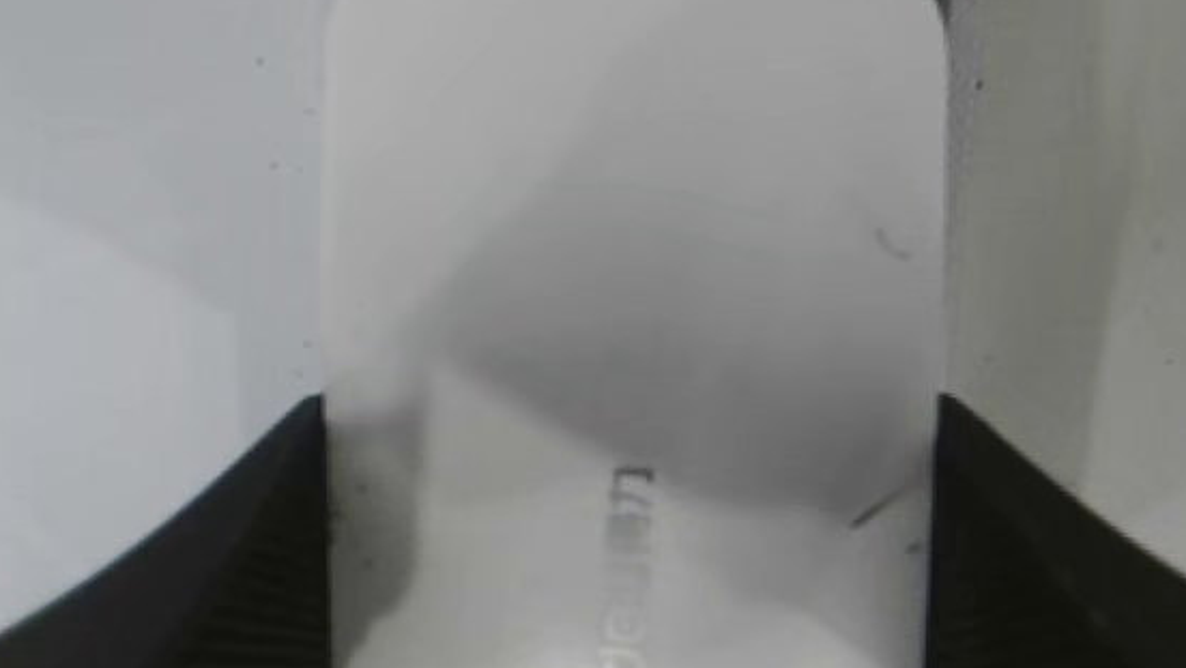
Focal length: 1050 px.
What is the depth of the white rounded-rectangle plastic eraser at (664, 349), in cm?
10.2
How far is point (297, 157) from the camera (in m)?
0.138
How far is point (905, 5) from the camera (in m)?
0.101
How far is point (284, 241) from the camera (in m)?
0.141
